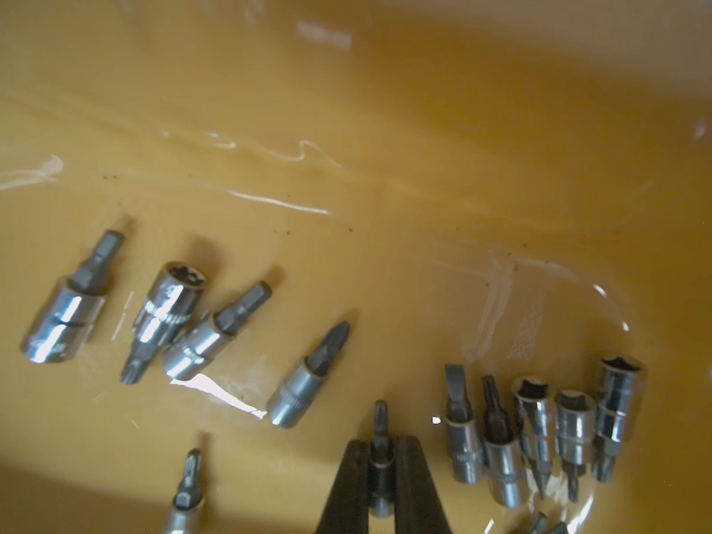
[request] Along the viewing direction, how far away is the surface at (444, 492) in meters?
[reply] 0.103 m
[request] i need the depth for the surface at (619, 385)
(Unit: meters)
[reply] 0.091 m
[request] How far back from the lens is the surface at (29, 479) in meters?
[reply] 0.099 m
[request] Distance of the surface at (228, 422) from the lens in meters?
[reply] 0.098 m
